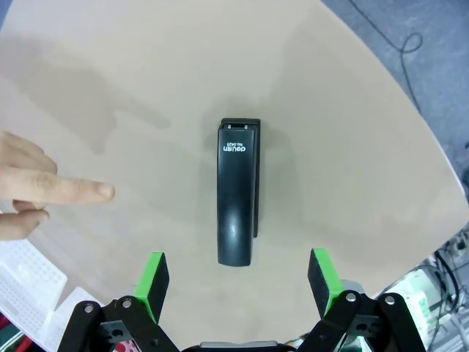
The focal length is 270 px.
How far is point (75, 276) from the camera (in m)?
0.363
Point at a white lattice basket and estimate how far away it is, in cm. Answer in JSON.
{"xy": [26, 294], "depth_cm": 45.8}
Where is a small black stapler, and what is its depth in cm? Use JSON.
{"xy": [238, 193], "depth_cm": 20.2}
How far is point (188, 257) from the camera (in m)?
0.298
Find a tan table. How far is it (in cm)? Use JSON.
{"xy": [352, 110], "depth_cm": 20.3}
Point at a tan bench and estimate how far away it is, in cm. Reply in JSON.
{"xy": [147, 74], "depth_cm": 21.2}
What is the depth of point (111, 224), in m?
0.294
